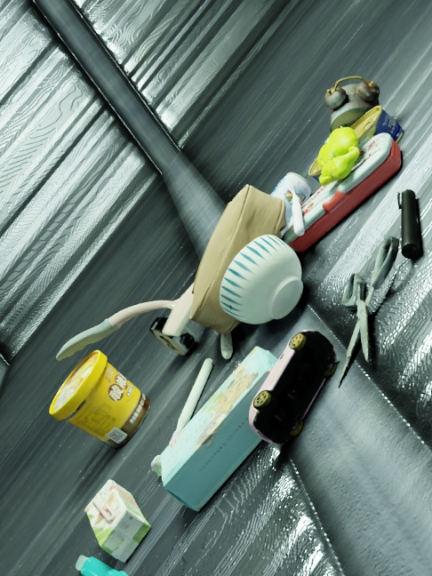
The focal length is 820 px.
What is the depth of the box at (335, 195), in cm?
112.5
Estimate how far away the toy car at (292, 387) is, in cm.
81.8
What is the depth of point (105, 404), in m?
1.189
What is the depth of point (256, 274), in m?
0.994
